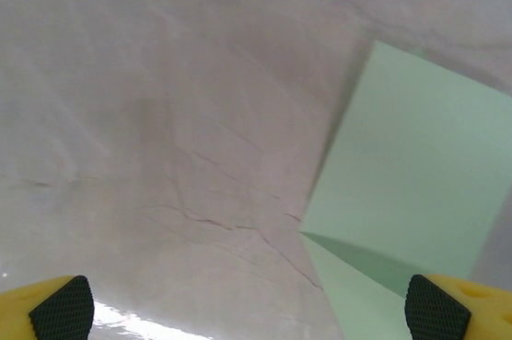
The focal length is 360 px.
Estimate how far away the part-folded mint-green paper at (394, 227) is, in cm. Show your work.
Actual size ≈ 15.5 cm
Edges: (346, 339), (461, 76)
Apparent size = √((461 - 346)² + (339 - 76)²) = 287 px
Distance from the camera = focal length · actual size / apparent size = 360 · 15.5 / 287 = 19.4 cm
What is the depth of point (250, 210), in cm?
16.9
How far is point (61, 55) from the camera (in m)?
0.141
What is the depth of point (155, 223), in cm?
15.7
